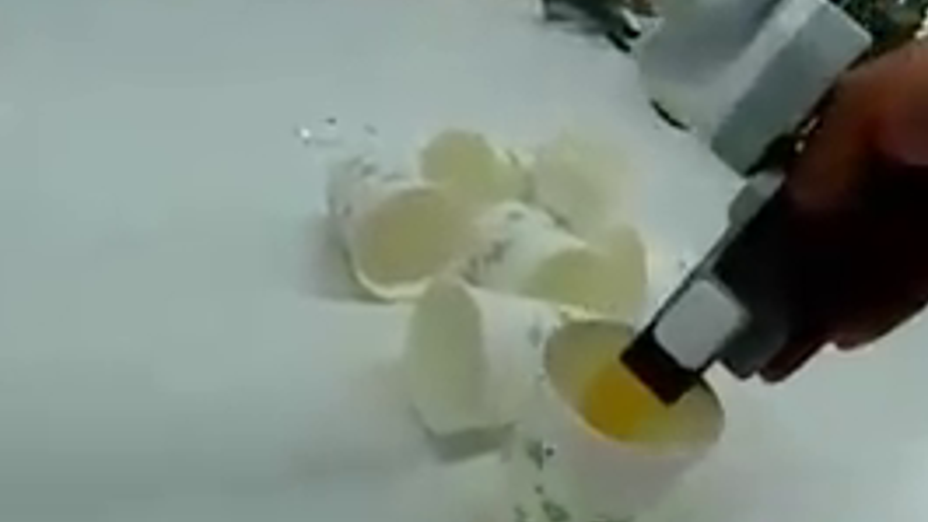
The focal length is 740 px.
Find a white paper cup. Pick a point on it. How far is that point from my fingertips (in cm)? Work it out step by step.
Where the fingertips would meet: at (450, 507), depth ≈ 12.4 cm
White paper cup: at (471, 338), depth ≈ 32.9 cm
Ahead = object depth - fingertip depth = 32.9 - 12.4 = 20.5 cm
Right of the fingertips ≈ 0.5 cm
Down from the fingertips ≈ 0.2 cm
Straight-line distance = √(ahead² + right² + down²) = √(20.5² + 0.5² + 0.2²) = 20.5 cm
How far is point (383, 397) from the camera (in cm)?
36.2
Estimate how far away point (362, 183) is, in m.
0.431
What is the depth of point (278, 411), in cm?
33.6
